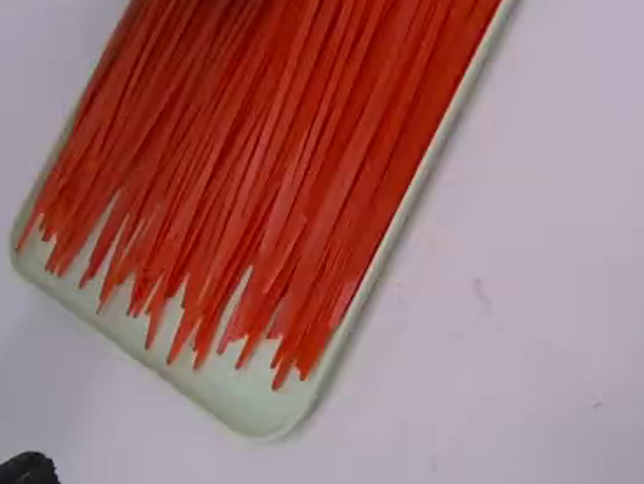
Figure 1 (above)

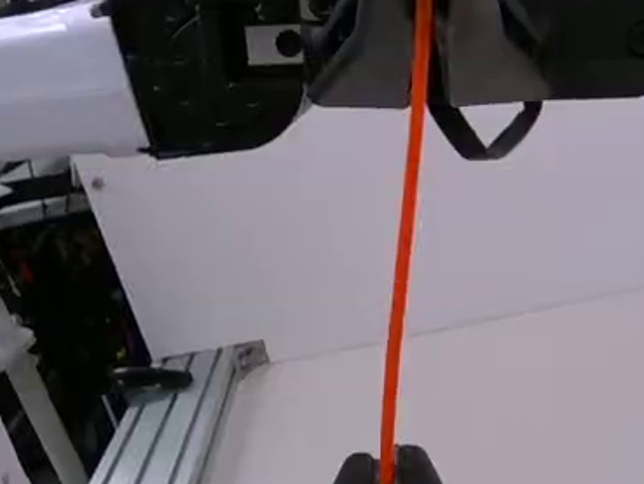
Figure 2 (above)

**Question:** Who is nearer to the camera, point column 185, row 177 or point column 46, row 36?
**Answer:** Point column 46, row 36.

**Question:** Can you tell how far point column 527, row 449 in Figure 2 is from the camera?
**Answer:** 67.2 cm.

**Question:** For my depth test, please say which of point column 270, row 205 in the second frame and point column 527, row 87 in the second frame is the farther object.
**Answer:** Point column 270, row 205 in the second frame.

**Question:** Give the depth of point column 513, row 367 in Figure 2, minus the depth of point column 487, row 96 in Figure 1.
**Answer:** 45.2 cm.

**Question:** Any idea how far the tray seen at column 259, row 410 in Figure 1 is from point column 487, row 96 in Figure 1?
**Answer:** 20.2 cm.

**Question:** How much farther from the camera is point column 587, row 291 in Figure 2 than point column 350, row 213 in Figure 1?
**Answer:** 51.8 cm.

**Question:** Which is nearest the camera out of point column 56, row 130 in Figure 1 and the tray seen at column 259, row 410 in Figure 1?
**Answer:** The tray seen at column 259, row 410 in Figure 1.

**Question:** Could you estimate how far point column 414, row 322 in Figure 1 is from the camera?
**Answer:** 33.6 cm.

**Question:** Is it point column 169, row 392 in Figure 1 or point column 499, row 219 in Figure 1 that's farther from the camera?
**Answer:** Point column 169, row 392 in Figure 1.

